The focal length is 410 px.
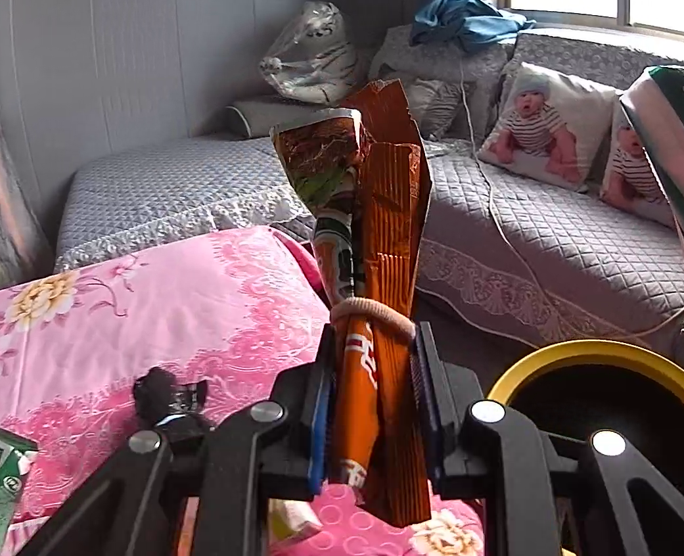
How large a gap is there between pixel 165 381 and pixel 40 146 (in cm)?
173.5

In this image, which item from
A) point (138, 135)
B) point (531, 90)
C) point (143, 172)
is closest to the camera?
point (531, 90)

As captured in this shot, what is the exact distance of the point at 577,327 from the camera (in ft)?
2.39

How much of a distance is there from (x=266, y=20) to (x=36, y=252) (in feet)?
4.94

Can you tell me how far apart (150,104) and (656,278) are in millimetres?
1980

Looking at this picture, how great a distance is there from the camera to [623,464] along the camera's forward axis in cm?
5.7

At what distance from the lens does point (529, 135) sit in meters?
1.10

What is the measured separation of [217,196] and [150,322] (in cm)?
71.0

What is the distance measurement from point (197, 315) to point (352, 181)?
35.4 cm

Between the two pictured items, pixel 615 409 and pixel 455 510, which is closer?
pixel 455 510

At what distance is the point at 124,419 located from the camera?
317 millimetres

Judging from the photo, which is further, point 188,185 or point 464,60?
point 464,60

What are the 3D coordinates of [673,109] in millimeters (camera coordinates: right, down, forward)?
(154, -74, 128)

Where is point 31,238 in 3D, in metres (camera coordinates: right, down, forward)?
(-1.159, -0.104, 1.170)

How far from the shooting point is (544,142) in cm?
106.5

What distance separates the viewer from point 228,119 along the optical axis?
1.76 metres

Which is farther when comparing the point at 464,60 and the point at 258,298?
the point at 464,60

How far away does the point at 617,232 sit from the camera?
79.0 centimetres

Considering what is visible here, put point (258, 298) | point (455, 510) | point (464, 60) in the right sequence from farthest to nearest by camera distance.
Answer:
point (464, 60)
point (258, 298)
point (455, 510)

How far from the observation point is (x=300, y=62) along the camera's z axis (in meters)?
1.66

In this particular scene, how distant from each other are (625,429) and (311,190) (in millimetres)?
459

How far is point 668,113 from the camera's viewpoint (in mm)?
131

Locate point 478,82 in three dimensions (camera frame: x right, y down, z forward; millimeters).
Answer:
(545, -781, 1422)
